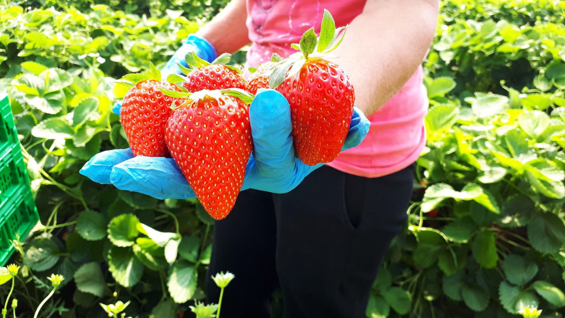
Tell me the distance from the camera to the strawberry calyx at column 211, row 94. -> approximately 349 millimeters
For this image, determine the depth of the blue latex glove at column 259, row 170. -> approximately 376 millimeters
I wonder if the spot at pixel column 214, row 189 is further away from the camera than the spot at pixel column 354, row 51. -> no
Depth of the large strawberry at column 316, row 94 from the viewer? -> approximately 341 millimeters
Depth of the spot at pixel column 318, row 76 from the viewer? -> approximately 341 millimeters
How far would I have to move to get from the strawberry calyx at column 211, row 94 to the blue latex glove at column 259, row 170 in a straight line? -> approximately 57 millimeters
